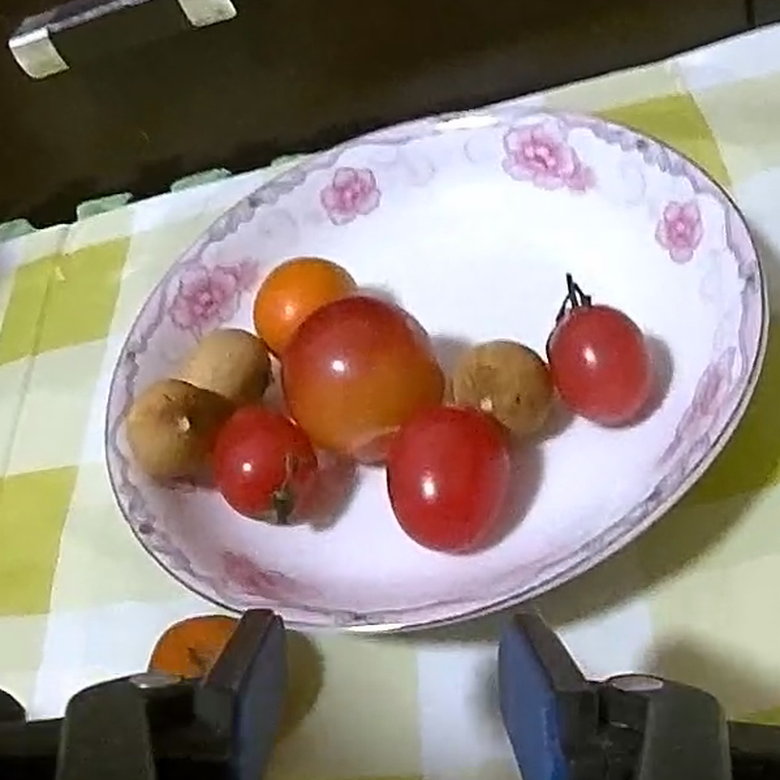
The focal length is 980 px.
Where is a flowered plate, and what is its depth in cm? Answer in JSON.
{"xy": [462, 220], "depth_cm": 31.2}
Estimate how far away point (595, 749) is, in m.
0.098
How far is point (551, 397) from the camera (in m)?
0.244
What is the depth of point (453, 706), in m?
0.223
